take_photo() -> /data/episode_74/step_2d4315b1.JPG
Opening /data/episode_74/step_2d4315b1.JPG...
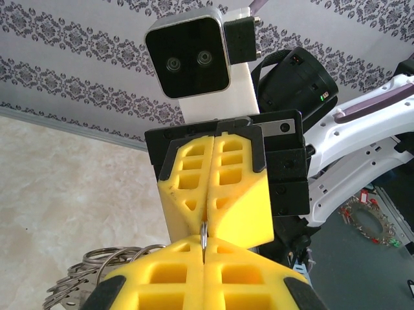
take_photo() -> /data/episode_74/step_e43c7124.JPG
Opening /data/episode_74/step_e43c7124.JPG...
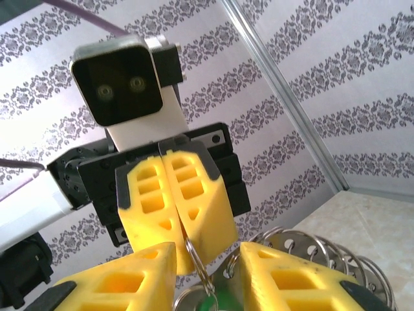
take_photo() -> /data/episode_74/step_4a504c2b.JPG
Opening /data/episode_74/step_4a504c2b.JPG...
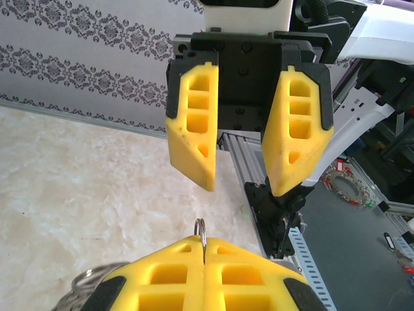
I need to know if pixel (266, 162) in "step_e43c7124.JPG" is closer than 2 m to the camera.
yes
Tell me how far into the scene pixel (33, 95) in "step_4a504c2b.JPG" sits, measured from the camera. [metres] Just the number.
0.659
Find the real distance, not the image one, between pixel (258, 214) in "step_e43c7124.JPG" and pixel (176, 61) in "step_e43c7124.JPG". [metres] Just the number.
0.726
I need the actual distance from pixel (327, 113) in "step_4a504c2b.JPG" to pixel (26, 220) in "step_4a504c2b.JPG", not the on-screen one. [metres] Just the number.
0.467
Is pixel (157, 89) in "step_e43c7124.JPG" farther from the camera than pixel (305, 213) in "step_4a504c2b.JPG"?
no
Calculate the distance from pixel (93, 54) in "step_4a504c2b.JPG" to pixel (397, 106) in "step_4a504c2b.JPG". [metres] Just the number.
0.628
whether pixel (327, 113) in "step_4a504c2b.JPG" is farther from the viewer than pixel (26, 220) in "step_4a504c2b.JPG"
no
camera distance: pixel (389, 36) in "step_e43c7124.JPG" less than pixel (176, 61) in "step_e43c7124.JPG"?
no
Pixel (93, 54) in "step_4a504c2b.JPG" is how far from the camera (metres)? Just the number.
0.611
